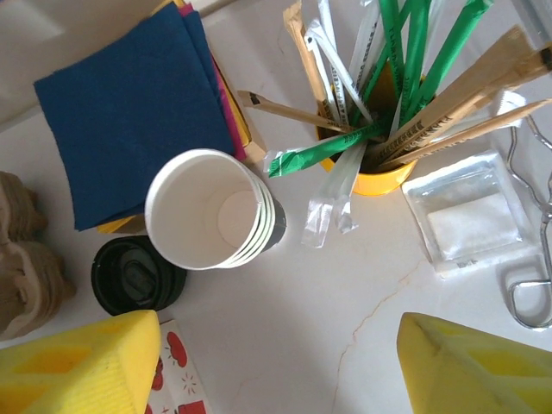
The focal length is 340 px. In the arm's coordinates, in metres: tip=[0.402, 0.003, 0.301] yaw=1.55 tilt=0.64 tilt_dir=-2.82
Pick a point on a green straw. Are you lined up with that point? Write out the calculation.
Green straw: pixel (437, 71)
Spot straight below the gripper: (341, 272)
Gap right in the image ~ 0.077 m
Gap up in the image ~ 0.145 m
Image right, in the arm's axes = (cos(yaw), sin(yaw)) = (cos(1.55), sin(1.55)) = (0.021, 1.000)
Image up, in the arm's axes = (-sin(yaw), cos(yaw)) = (-1.000, 0.021)
Move = gap right * image right + gap up * image up = 0.077 * (0.021, 1.000) + 0.145 * (-1.000, 0.021) = (-0.143, 0.080) m
Goal = tip + move = (0.402, 0.003) + (-0.143, 0.080) = (0.259, 0.083) m
Length of the move = sqrt((-0.143)**2 + 0.080**2) = 0.164 m
Lined up (within 0.02 m)? 0.164 >= 0.02, so no
